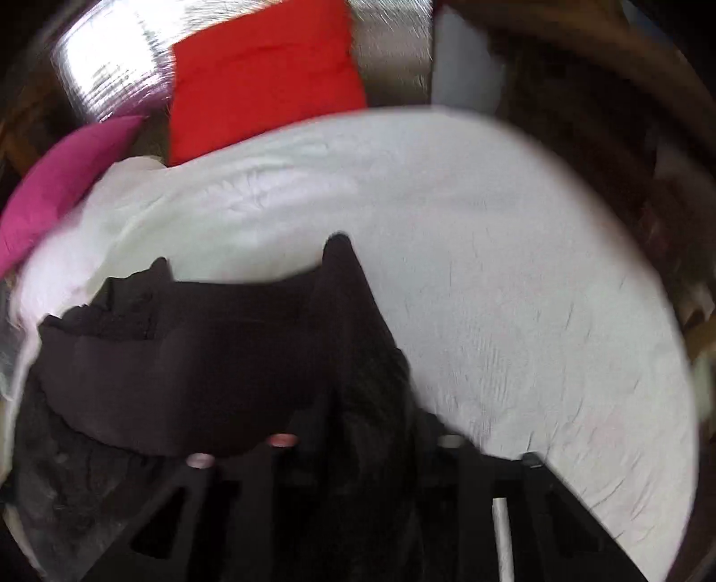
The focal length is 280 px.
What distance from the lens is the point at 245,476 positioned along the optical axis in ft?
0.204

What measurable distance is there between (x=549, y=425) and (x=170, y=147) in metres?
0.631

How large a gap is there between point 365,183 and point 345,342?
0.153m

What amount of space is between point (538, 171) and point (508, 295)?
0.189 metres

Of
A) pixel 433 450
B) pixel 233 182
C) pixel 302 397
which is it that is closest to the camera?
pixel 433 450

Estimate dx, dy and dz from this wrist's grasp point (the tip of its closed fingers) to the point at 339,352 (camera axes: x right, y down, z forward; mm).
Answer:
(-13, -17, 7)

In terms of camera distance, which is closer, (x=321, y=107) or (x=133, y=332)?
(x=133, y=332)

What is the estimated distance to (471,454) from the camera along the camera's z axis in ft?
0.241

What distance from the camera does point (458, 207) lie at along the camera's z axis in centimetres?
19.6

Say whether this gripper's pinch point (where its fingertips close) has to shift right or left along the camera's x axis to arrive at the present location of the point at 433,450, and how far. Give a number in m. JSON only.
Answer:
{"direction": "right", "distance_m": 0.022}

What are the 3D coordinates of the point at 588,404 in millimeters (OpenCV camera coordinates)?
(139, 55, 119)

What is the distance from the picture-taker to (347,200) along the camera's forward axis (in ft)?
0.682

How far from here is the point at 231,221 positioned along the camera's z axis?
21.3 cm

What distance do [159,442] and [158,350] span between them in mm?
63

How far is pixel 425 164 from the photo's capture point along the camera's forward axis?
0.770 ft

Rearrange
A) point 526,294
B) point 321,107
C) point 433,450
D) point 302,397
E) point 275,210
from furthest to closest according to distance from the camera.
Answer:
point 321,107
point 275,210
point 526,294
point 302,397
point 433,450

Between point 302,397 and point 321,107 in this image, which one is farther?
point 321,107

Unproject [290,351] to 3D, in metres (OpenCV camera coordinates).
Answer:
(-0.039, 0.020, 0.144)

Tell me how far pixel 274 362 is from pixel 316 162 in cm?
21.3

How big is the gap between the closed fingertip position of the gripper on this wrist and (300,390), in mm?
32

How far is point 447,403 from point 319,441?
7.6cm

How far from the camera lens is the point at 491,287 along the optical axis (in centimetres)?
16.1

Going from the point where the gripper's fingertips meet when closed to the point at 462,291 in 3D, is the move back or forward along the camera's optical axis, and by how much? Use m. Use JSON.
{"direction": "forward", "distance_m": 0.032}

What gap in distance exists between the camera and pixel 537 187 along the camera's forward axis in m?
0.210

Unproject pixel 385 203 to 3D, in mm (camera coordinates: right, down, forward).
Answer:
(18, -88, 203)

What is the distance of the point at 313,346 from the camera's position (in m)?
0.143

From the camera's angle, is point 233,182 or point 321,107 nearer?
point 233,182
